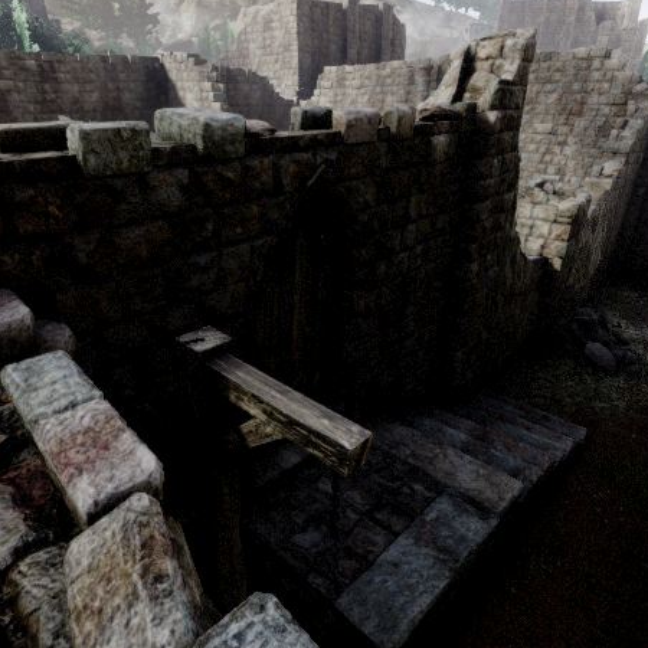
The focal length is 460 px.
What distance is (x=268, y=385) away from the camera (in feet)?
9.61

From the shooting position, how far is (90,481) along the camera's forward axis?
151cm

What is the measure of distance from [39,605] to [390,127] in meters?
5.73

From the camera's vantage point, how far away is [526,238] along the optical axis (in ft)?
42.3

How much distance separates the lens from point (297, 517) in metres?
6.23

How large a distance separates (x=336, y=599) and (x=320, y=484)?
5.44 ft

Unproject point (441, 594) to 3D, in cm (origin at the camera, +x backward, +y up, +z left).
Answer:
(-543, -296, -128)

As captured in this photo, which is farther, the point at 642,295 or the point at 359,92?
the point at 359,92

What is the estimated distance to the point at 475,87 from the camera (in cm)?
806

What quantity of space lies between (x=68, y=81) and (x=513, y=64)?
1995 centimetres

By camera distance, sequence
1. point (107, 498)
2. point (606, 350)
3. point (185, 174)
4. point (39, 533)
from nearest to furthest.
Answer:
point (107, 498), point (39, 533), point (185, 174), point (606, 350)

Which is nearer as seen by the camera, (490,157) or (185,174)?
(185,174)

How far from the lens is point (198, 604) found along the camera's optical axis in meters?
1.36

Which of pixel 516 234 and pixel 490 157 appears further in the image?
pixel 516 234

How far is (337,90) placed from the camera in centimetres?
2676

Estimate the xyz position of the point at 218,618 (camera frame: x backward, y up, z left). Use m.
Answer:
(-1.43, -0.87, 0.32)

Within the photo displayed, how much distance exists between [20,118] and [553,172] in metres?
23.4

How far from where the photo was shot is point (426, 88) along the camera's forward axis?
2277cm

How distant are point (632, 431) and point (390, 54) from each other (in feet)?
113

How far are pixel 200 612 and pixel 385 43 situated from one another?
3988 centimetres

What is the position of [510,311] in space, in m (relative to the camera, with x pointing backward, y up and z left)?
(-11.72, 0.35, -4.58)

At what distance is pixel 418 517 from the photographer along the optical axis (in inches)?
247

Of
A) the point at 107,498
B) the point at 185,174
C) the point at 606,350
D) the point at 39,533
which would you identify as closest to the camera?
the point at 107,498
